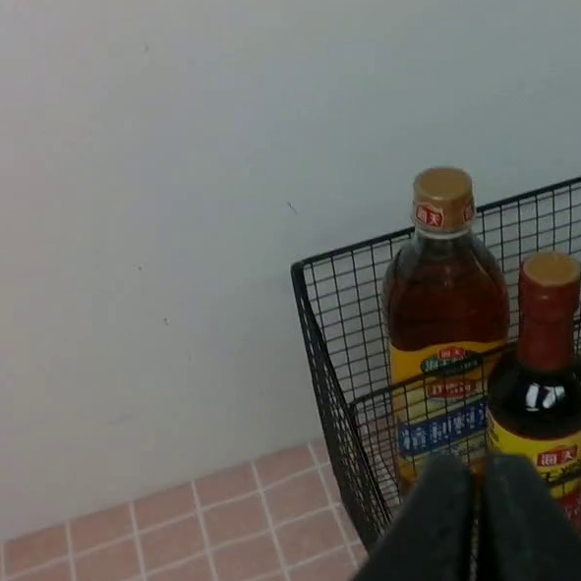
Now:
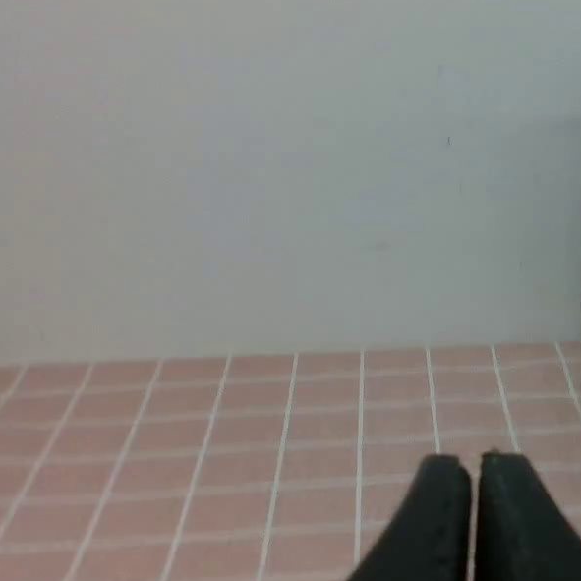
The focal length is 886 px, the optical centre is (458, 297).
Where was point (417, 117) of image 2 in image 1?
[126, 320]
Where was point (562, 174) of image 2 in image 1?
[279, 324]
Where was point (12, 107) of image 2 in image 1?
out of view
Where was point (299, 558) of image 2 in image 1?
out of view
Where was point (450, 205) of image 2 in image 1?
[181, 375]
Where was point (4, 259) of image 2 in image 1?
out of view
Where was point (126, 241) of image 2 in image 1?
out of view
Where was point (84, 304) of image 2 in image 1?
out of view
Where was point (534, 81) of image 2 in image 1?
[231, 264]
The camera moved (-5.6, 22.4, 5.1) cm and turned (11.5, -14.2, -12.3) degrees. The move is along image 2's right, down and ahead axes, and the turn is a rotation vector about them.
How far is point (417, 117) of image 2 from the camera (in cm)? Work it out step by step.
In image 1: (126, 320)
Lens distortion: small
With the camera's turn undone = (126, 320) rotated by (-11.5, 14.2, 12.3) degrees = (339, 448)
Shift in y = 448 − 117 = 331 px
Pixels from centre = 448 − 297 = 151 px
Depth = (focal length × move down − pixels from centre × move ahead) ÷ shift = (886 × 22.4 − 151 × 5.1) ÷ 331 = (19846.4 − 770.1) ÷ 331 = 19076.3 ÷ 331 = 57.6 cm
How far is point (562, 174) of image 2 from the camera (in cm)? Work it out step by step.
In image 1: (279, 324)
Lens distortion: small
With the camera's turn undone = (279, 324) rotated by (-11.5, 14.2, 12.3) degrees = (478, 487)
Shift in y = 487 − 174 = 313 px
Pixels from centre = 487 − 297 = 190 px
Depth = (focal length × move down − pixels from centre × move ahead) ÷ shift = (886 × 22.4 − 190 × 5.1) ÷ 313 = (19846.4 − 969) ÷ 313 = 18877.4 ÷ 313 = 60.3 cm
